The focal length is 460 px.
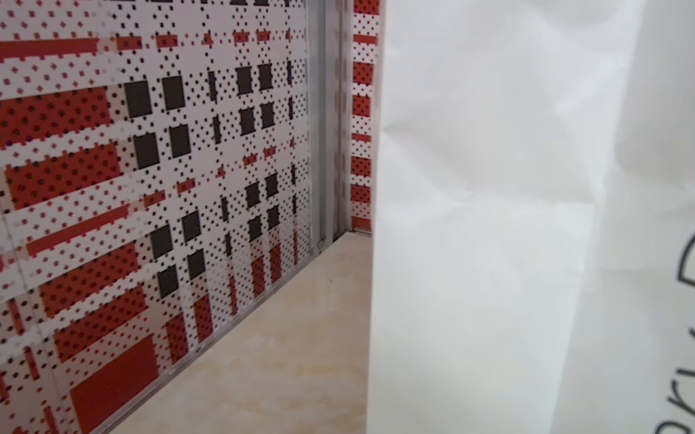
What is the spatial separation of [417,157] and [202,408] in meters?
0.276

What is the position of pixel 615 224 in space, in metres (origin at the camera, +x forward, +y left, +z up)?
(0.086, -0.054, -0.001)

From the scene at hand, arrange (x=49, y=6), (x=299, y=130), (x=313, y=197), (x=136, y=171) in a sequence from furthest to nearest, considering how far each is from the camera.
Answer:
(x=313, y=197) > (x=299, y=130) > (x=136, y=171) > (x=49, y=6)

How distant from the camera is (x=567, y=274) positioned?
9.4cm

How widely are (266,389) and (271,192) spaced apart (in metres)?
0.222

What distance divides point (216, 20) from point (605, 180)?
369 mm

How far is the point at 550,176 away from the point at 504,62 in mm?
23

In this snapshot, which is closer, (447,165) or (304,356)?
(447,165)

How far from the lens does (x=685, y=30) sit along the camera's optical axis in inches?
2.83

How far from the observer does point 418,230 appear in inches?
3.93

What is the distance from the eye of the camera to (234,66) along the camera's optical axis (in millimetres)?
418

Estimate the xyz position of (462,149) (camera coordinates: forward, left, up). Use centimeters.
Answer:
(9.3, -2.4, 1.3)

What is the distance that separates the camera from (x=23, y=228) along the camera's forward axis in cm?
29.4

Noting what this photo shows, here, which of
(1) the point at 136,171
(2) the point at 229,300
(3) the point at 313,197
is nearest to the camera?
(1) the point at 136,171

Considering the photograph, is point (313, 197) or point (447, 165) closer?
point (447, 165)

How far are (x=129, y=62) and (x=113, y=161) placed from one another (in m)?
0.062

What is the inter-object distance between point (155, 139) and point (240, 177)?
101 millimetres

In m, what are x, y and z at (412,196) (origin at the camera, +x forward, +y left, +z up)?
(0.098, -0.015, 0.004)

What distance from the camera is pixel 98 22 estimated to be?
0.309 meters

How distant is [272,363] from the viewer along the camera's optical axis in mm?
352

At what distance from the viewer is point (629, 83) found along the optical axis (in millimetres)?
79

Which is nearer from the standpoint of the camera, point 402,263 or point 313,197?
point 402,263

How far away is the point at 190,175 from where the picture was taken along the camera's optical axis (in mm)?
399
